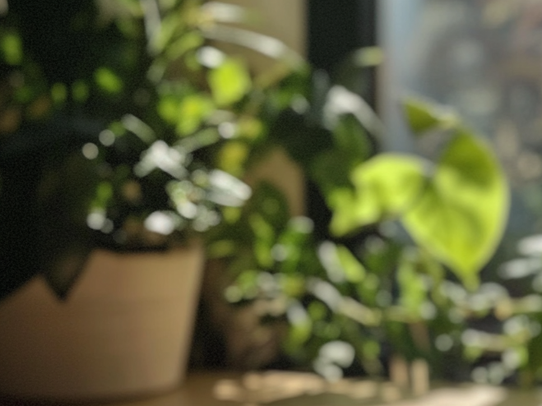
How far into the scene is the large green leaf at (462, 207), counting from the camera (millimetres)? Approximately 932 mm
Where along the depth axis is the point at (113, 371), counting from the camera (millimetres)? Approximately 850 mm
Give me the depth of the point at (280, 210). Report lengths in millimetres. Approximately 943 mm
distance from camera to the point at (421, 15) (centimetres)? Approximately 115.0 cm
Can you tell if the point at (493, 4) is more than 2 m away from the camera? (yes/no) No
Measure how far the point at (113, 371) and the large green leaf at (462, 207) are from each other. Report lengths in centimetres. Approximately 22.1 cm
